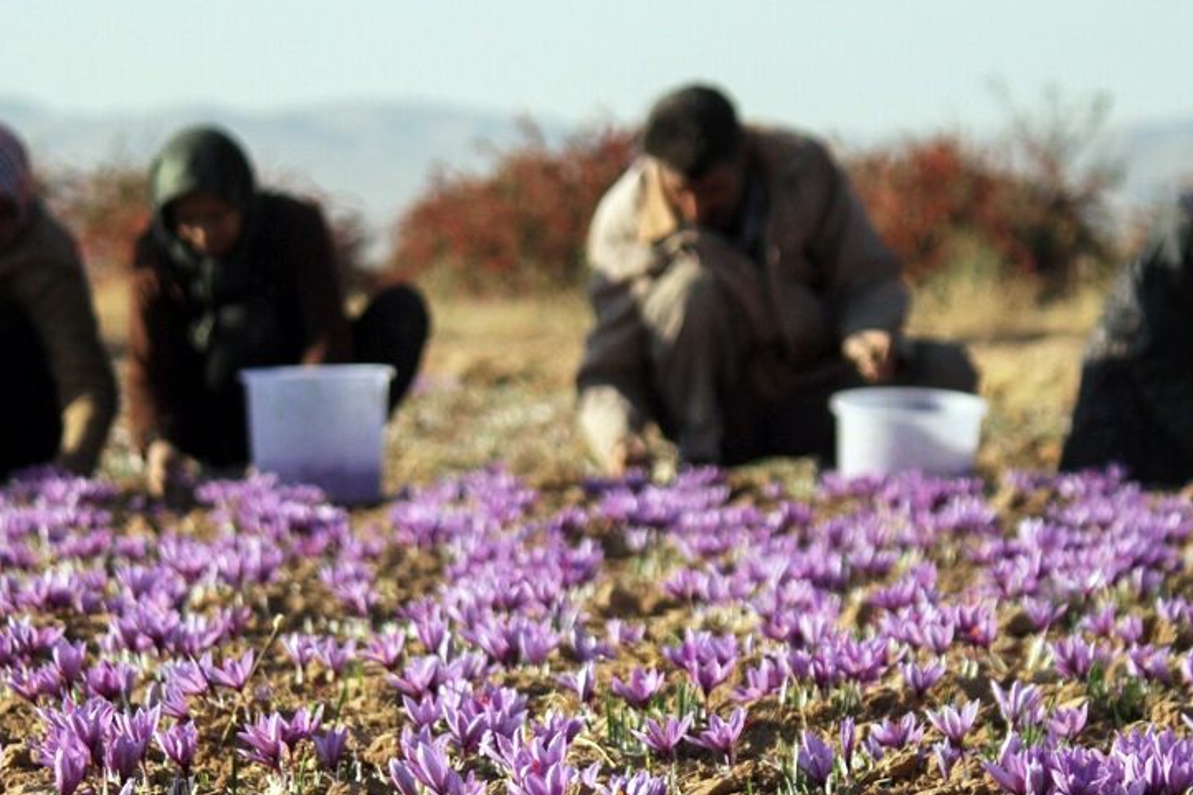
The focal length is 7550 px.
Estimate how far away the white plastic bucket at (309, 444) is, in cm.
1471.8
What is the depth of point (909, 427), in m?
14.682
